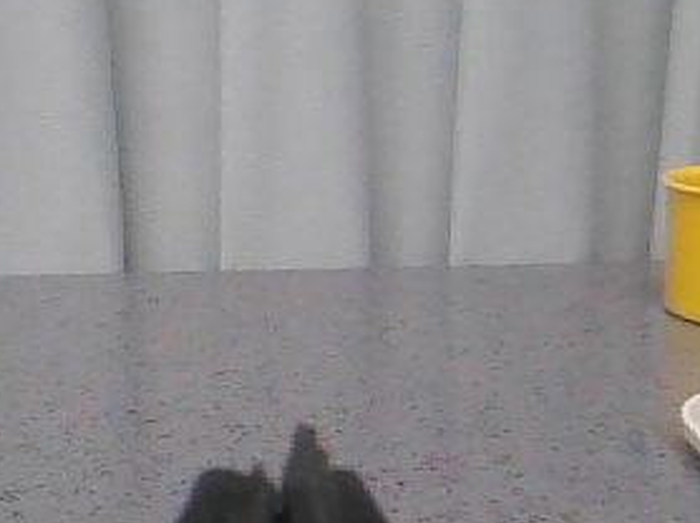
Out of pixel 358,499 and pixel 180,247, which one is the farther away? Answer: pixel 180,247
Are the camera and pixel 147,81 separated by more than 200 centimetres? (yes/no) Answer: no
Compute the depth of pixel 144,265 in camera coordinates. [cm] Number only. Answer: 73.0
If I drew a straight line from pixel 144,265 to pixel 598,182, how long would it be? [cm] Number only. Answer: 27.3
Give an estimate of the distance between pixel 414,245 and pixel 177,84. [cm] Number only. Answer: 16.9
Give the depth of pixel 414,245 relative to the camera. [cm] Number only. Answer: 73.8
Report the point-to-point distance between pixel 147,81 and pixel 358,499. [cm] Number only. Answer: 61.7
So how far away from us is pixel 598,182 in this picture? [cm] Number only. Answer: 73.8
